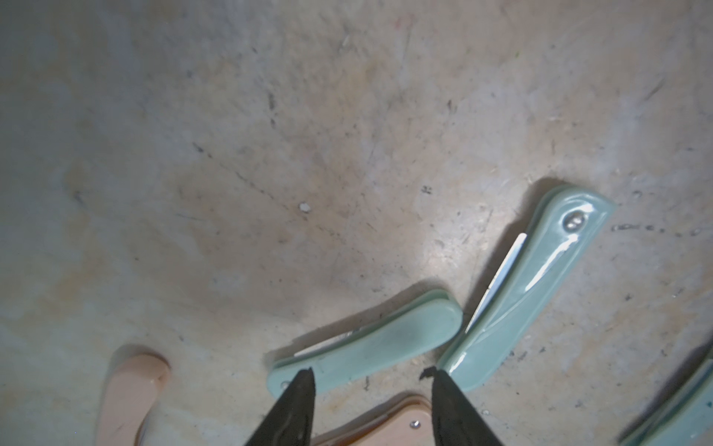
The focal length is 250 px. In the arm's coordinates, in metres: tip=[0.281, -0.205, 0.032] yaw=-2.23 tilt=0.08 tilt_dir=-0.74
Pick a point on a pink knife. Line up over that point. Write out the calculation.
Pink knife: pixel (389, 425)
Going straight down, the gripper lands at: (364, 335)
Error right in the picture ≈ 0.012 m
Error up in the picture ≈ -0.054 m
Picture right, in the arm's axes = (cos(yaw), sin(yaw)) = (cos(-2.23), sin(-2.23)) = (-0.612, -0.790)
Picture up, in the arm's axes = (-sin(yaw), cos(yaw)) = (0.790, -0.612)
Move = error right × picture right + error up × picture up = 0.012 × (-0.612, -0.790) + (-0.054) × (0.790, -0.612) = (-0.050, 0.024) m
Goal = tip + move = (0.281, -0.205) + (-0.050, 0.024) = (0.231, -0.181) m
Distance to move = √((-0.050)² + 0.024²) = 0.055 m
Lined up before the move (within 0.02 m)? 0.055 ≥ 0.02, so no
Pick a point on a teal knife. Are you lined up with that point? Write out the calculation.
Teal knife: pixel (370, 348)
Going straight down, the gripper lands at: (364, 335)
Error right in the picture ≈ 0.003 m
Error up in the picture ≈ -0.007 m
Picture right, in the arm's axes = (cos(yaw), sin(yaw)) = (cos(-2.23), sin(-2.23)) = (-0.612, -0.790)
Picture up, in the arm's axes = (-sin(yaw), cos(yaw)) = (0.790, -0.612)
Move = error right × picture right + error up × picture up = 0.003 × (-0.612, -0.790) + (-0.007) × (0.790, -0.612) = (-0.007, 0.002) m
Goal = tip + move = (0.281, -0.205) + (-0.007, 0.002) = (0.274, -0.203) m
Distance to move = √((-0.007)² + 0.002²) = 0.007 m
Lined up (within 0.02 m)? 0.007 < 0.02, so yes
